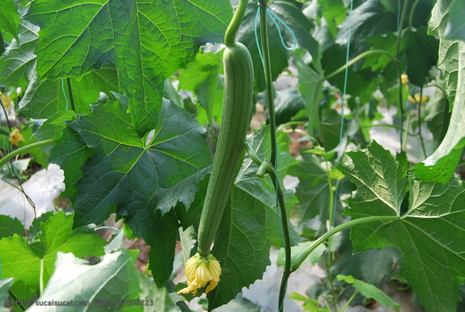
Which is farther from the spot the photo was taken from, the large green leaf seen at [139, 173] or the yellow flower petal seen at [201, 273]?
the large green leaf

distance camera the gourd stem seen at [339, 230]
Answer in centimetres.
72.4 centimetres

